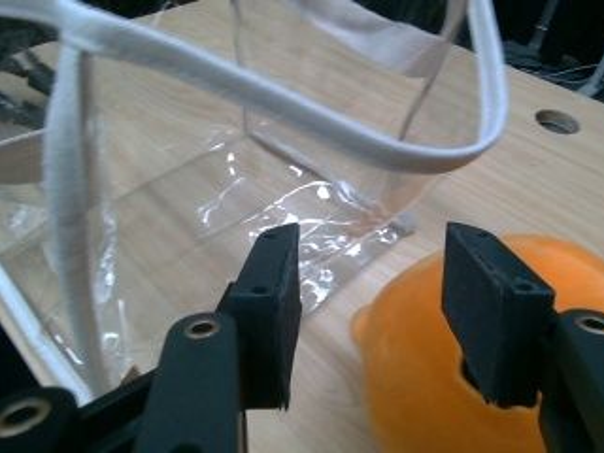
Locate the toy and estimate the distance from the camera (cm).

[419, 357], 16.3 cm

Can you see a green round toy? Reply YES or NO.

NO

